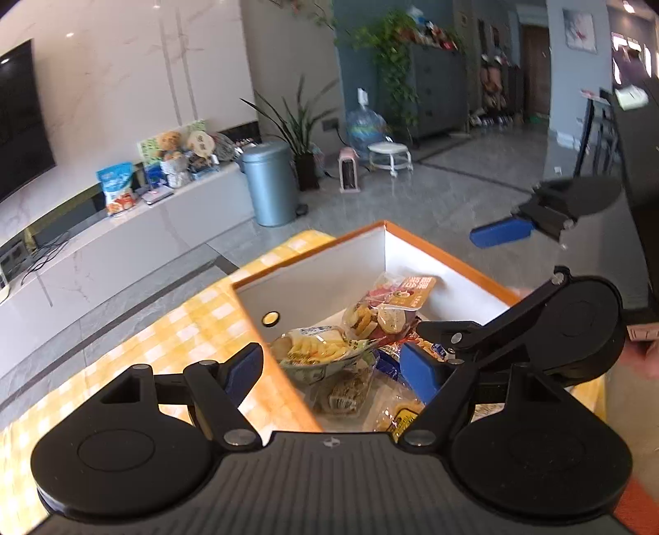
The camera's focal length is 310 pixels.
(1) Which is farther out, point (221, 95) or point (396, 374)? Format: JSON
Solution: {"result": "point (221, 95)"}
(2) Is there an orange-rimmed box in view? Format: JSON
Solution: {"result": true}
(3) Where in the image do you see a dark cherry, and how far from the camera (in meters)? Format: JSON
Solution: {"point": null, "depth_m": null}
